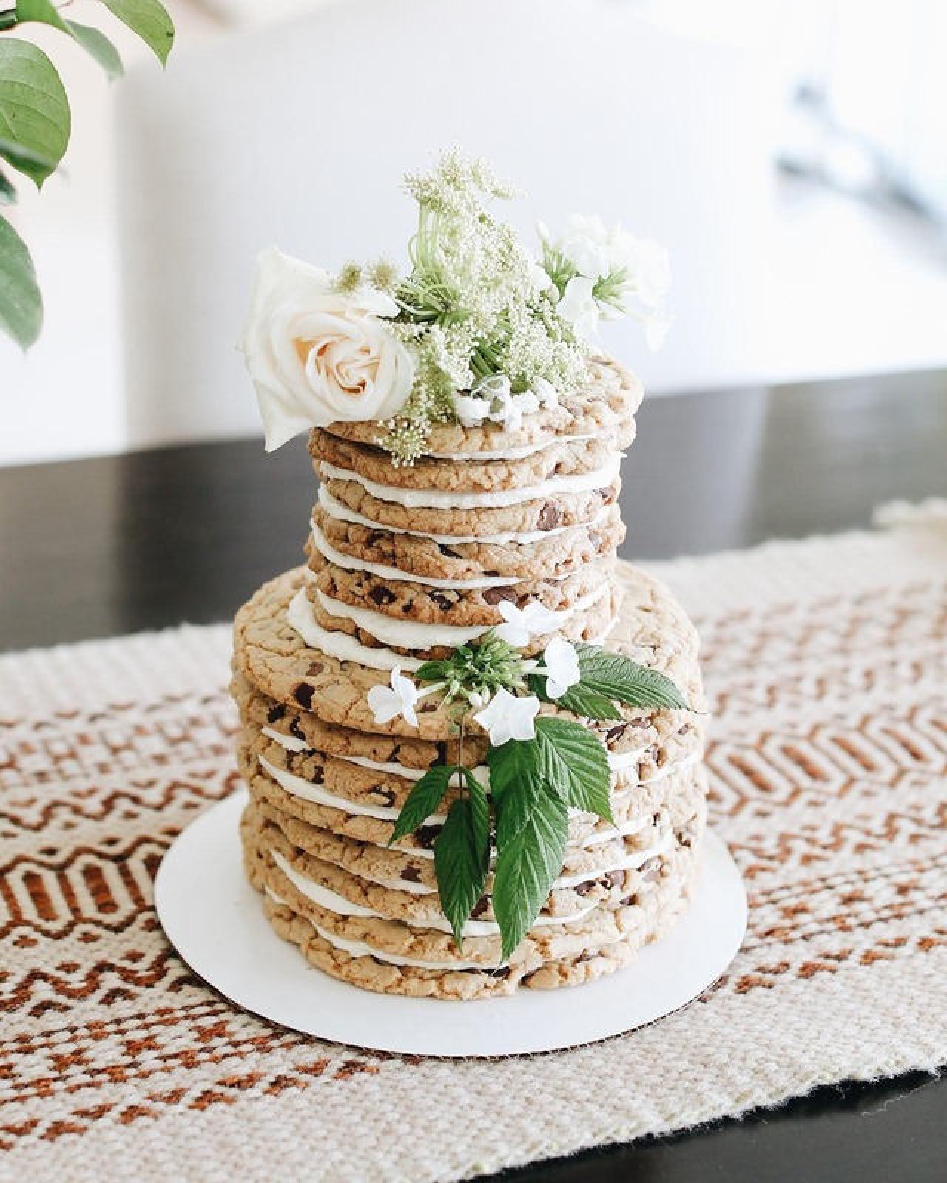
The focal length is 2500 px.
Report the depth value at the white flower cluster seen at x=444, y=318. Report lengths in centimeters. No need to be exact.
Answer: 101 centimeters
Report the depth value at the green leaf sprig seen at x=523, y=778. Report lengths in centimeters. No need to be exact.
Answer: 102 centimeters
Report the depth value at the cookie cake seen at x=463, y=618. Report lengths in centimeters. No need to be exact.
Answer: 104 centimeters
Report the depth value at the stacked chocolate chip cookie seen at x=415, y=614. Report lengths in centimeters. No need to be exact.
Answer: 104 centimeters
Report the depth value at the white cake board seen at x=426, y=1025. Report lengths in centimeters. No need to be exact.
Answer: 106 centimeters
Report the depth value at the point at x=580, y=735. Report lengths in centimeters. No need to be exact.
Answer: 103 centimeters
